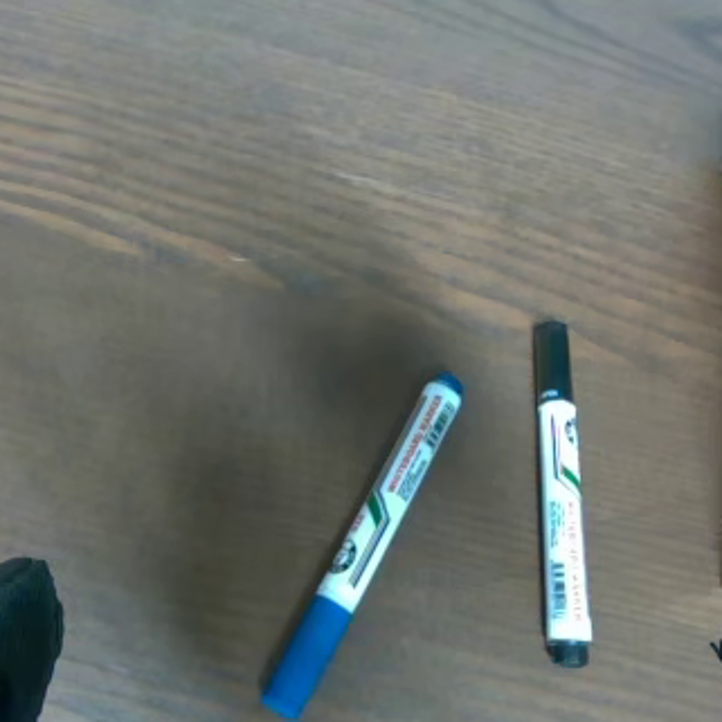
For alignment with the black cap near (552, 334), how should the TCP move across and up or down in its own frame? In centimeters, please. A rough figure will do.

right: 7, down: 6

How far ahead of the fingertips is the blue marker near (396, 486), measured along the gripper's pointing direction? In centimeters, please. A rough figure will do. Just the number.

15

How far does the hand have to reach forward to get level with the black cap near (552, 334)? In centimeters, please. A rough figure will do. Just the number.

22

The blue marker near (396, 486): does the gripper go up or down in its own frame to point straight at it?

down

